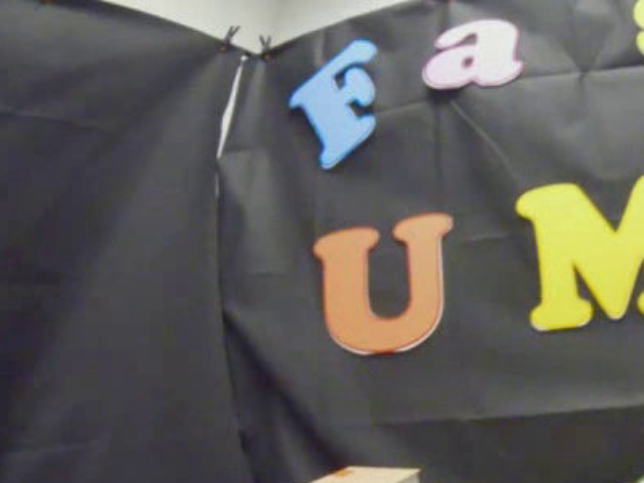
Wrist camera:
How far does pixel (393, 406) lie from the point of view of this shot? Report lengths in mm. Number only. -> 1032
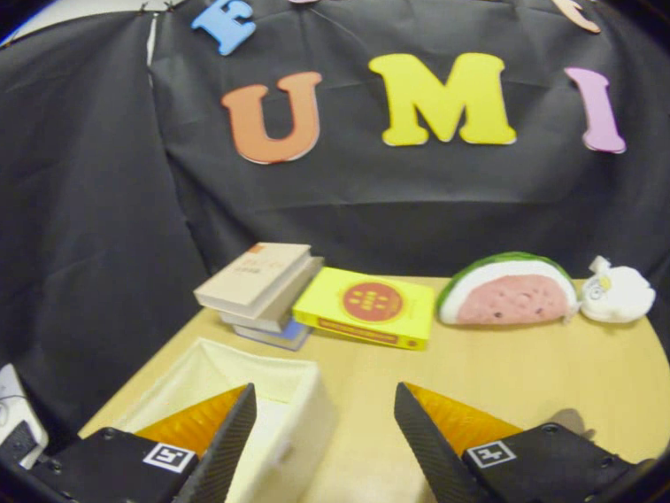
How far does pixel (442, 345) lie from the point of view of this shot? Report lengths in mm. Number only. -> 485
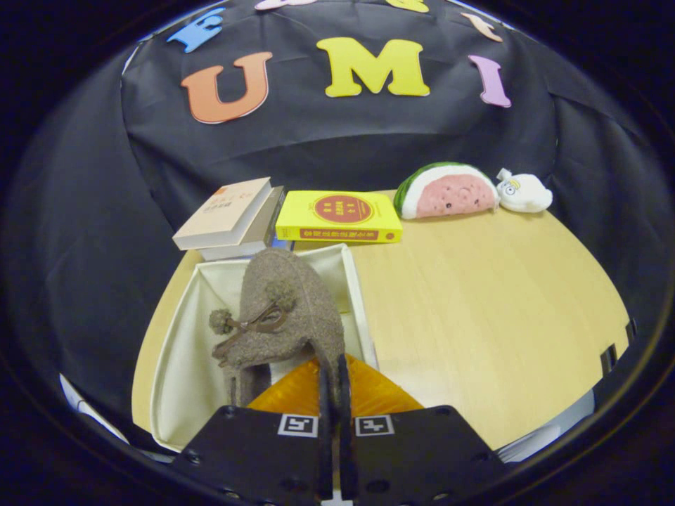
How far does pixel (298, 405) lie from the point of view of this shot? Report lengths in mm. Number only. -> 80
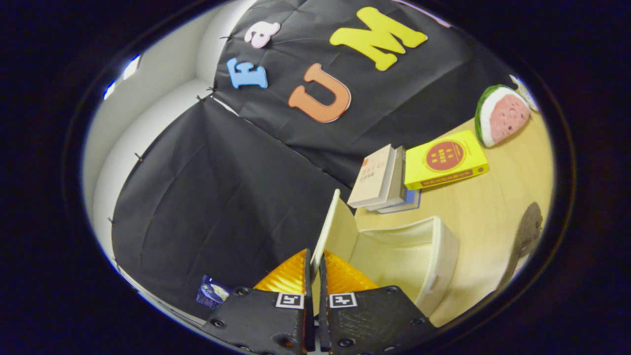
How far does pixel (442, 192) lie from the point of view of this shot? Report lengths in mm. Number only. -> 374
